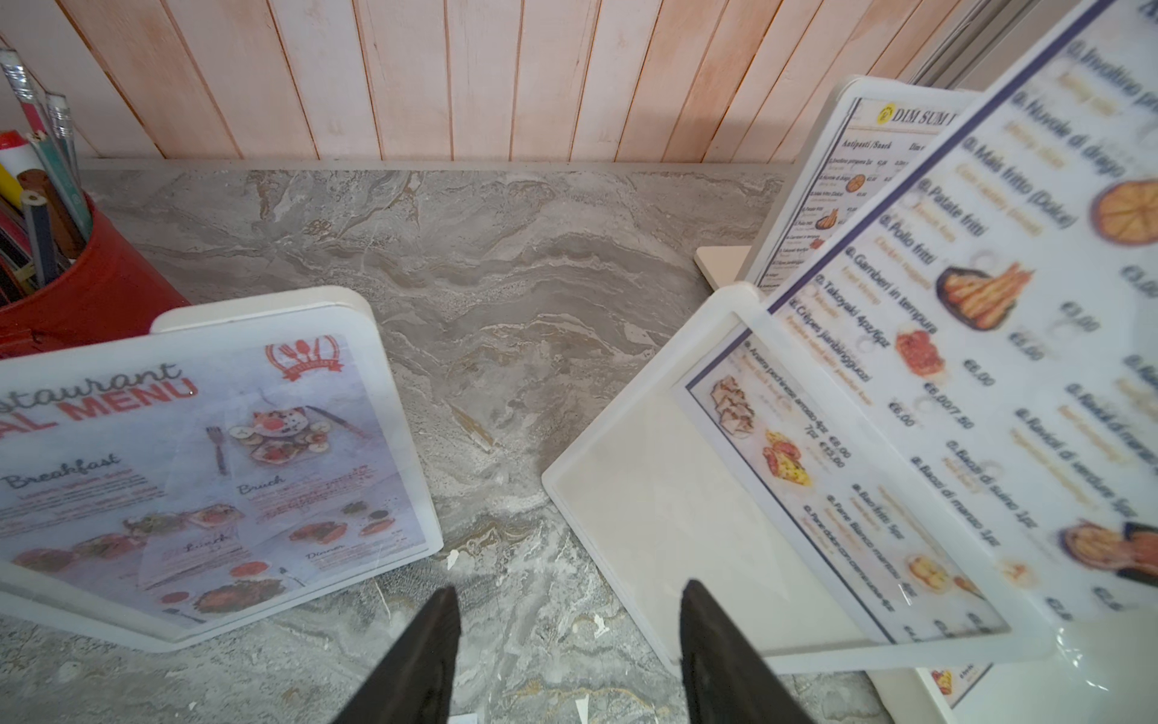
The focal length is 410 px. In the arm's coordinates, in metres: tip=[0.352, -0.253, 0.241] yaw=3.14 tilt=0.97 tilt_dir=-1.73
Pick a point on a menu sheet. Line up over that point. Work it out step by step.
Menu sheet: pixel (886, 129)
Going straight down, the gripper lands at: (502, 597)
Error right in the image ≈ 0.245 m
Error up in the image ≈ 0.282 m
Image right, in the arm's axes = (cos(yaw), sin(yaw)) = (cos(3.14), sin(3.14)) = (-1.000, 0.002)
Image up, in the arm's axes = (-sin(yaw), cos(yaw)) = (-0.002, -1.000)
Move = error right · image right + error up · image up = 0.245 · (-1.000, 0.002) + 0.282 · (-0.002, -1.000) = (-0.246, -0.282) m
New position = tip + move = (0.352, -0.253) + (-0.246, -0.282) = (0.106, -0.535) m
Length of the move = √((-0.246)² + (-0.282)²) = 0.374 m
Lined up before moving (within 0.02 m)? 0.374 ≥ 0.02, so no
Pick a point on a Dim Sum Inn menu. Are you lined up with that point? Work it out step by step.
Dim Sum Inn menu: pixel (971, 312)
Going straight down, the gripper lands at: (502, 597)
Error right in the image ≈ 0.132 m
Error up in the image ≈ 0.079 m
Image right, in the arm's axes = (cos(yaw), sin(yaw)) = (cos(3.14), sin(3.14)) = (-1.000, 0.002)
Image up, in the arm's axes = (-sin(yaw), cos(yaw)) = (-0.002, -1.000)
Move = error right · image right + error up · image up = 0.132 · (-1.000, 0.002) + 0.079 · (-0.002, -1.000) = (-0.132, -0.079) m
New position = tip + move = (0.352, -0.253) + (-0.132, -0.079) = (0.220, -0.332) m
Length of the move = √((-0.132)² + (-0.079)²) = 0.154 m
Lined up (within 0.02 m)? 0.154 ≥ 0.02, so no
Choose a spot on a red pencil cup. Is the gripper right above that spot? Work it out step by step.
Red pencil cup: pixel (110, 295)
Going straight down, the gripper lands at: (502, 597)
Error right in the image ≈ -0.240 m
Error up in the image ≈ 0.146 m
Image right, in the arm's axes = (cos(yaw), sin(yaw)) = (cos(3.14), sin(3.14)) = (-1.000, 0.002)
Image up, in the arm's axes = (-sin(yaw), cos(yaw)) = (-0.002, -1.000)
Move = error right · image right + error up · image up = -0.240 · (-1.000, 0.002) + 0.146 · (-0.002, -1.000) = (0.240, -0.146) m
New position = tip + move = (0.352, -0.253) + (0.240, -0.146) = (0.592, -0.399) m
Length of the move = √(0.240² + (-0.146)²) = 0.281 m
Lined up (within 0.02 m)? 0.281 ≥ 0.02, so no
